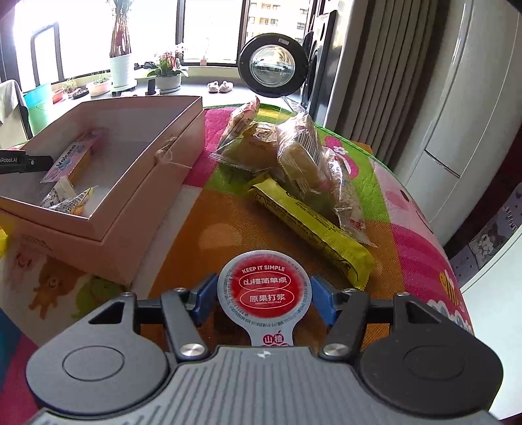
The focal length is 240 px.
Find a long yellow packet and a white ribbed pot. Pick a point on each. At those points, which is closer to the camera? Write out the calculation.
Long yellow packet: pixel (346, 254), depth ≈ 17.3 cm
White ribbed pot: pixel (122, 67), depth ≈ 175.4 cm
Compare the depths: 17.3 < 175.4
Closer: long yellow packet
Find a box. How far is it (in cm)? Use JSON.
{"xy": [136, 189], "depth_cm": 14.6}
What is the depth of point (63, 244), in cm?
12.2
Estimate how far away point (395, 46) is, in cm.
52.8
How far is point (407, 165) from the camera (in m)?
0.693
